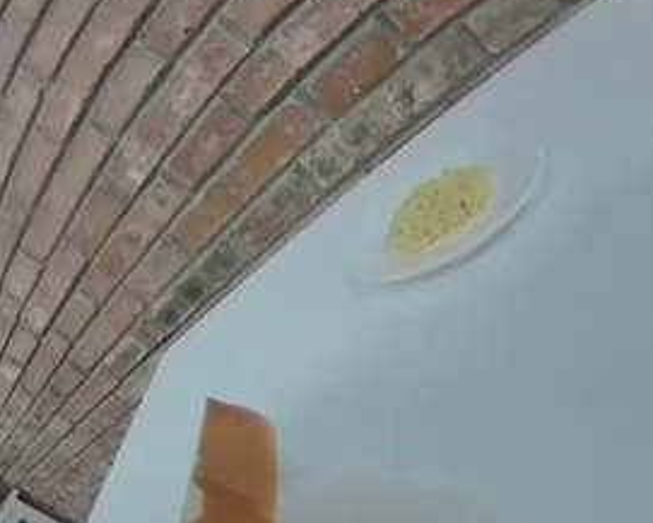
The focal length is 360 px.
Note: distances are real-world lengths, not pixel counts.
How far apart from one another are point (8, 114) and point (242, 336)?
1.414 ft

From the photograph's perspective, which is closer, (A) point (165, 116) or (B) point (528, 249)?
(B) point (528, 249)

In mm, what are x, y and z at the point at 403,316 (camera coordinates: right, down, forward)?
(46, 31, 220)

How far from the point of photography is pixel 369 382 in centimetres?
19.6

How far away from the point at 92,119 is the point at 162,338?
0.339 m

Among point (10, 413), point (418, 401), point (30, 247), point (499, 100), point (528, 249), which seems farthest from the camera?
point (10, 413)

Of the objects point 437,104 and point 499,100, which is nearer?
point 499,100

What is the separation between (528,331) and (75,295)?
0.587 m

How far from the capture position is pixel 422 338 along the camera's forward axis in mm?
196

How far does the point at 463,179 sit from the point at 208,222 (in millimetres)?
313

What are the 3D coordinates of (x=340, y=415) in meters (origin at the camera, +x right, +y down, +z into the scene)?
(0.011, 0.081, 0.189)

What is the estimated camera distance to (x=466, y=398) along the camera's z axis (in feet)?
0.498

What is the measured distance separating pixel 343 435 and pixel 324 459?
1.6 cm

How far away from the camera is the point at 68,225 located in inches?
17.77

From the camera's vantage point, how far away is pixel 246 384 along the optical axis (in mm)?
281

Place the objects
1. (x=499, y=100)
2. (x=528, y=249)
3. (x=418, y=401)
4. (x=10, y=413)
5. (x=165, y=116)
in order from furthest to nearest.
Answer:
1. (x=10, y=413)
2. (x=165, y=116)
3. (x=499, y=100)
4. (x=528, y=249)
5. (x=418, y=401)

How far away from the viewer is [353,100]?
0.423 meters

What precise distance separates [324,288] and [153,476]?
231mm

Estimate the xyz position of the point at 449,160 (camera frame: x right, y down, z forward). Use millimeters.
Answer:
(102, -86, 325)

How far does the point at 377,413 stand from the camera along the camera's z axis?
175 mm

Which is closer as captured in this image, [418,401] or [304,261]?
[418,401]

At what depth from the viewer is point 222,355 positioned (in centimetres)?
36.3

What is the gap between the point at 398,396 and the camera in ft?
0.576
